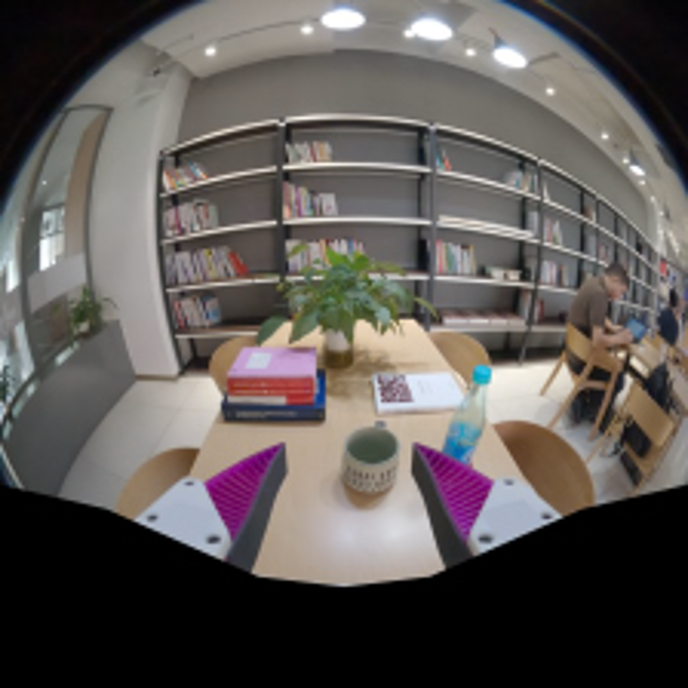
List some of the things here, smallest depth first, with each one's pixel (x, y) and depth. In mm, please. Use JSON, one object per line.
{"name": "clear plastic bottle", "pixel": [468, 419], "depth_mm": 390}
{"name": "wooden chair", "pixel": [155, 477], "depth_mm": 457}
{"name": "patterned ceramic mug", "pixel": [370, 456], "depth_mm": 475}
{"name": "dark blue book", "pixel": [231, 413], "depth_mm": 587}
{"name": "pink book", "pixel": [253, 363], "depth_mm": 632}
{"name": "white book", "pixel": [434, 391], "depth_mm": 689}
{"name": "green potted plant", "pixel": [333, 296], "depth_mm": 710}
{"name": "wooden chair", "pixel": [222, 357], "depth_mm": 949}
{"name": "wooden chair", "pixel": [459, 348], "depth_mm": 1127}

